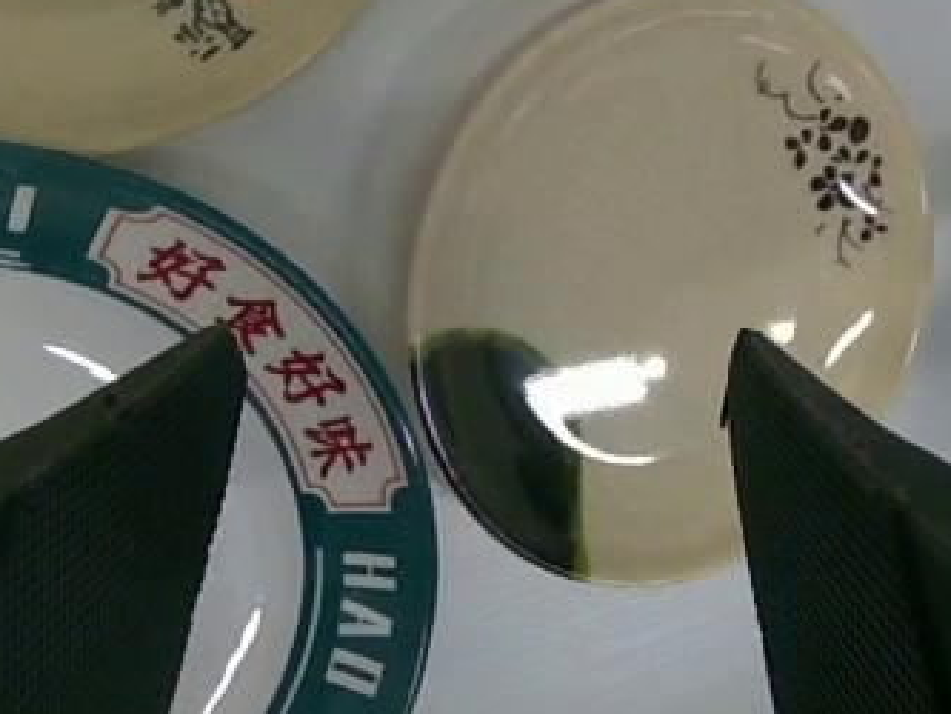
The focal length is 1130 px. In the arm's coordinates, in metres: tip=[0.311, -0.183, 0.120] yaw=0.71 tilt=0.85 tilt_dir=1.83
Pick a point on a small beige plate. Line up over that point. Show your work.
Small beige plate: at (666, 272)
Going straight down, the gripper lands at: (279, 240)
Gap right in the image ~ 0.099 m
Gap up in the image ~ -0.014 m
Image right, in the arm's axes = (cos(yaw), sin(yaw)) = (cos(0.71), sin(0.71)) = (0.758, 0.652)
Image up, in the arm's axes = (-sin(yaw), cos(yaw)) = (-0.652, 0.758)
Move = gap right * image right + gap up * image up = 0.099 * (0.758, 0.652) + (-0.014) * (-0.652, 0.758) = (0.084, 0.054) m
New position = tip + move = (0.311, -0.183) + (0.084, 0.054) = (0.395, -0.129) m
Length of the move = sqrt(0.084**2 + 0.054**2) = 0.100 m
Lined up already (within 0.02 m)? 0.100 >= 0.02, so no
